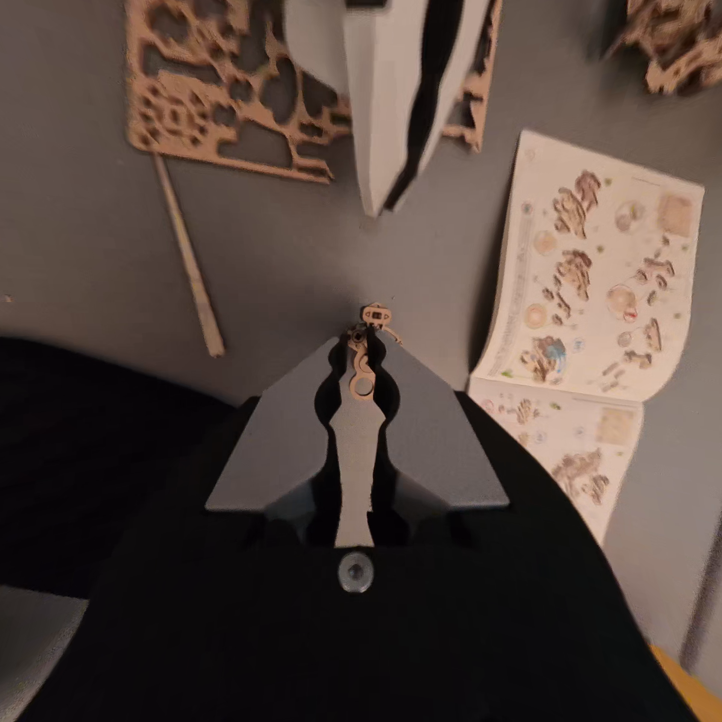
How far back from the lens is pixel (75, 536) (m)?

0.160 m.

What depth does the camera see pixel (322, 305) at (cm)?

18.2 cm.

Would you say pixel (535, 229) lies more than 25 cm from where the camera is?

No.

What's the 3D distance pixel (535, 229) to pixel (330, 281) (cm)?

13.0 cm.

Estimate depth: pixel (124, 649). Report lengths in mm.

42 mm.

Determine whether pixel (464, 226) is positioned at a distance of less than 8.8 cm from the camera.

No.

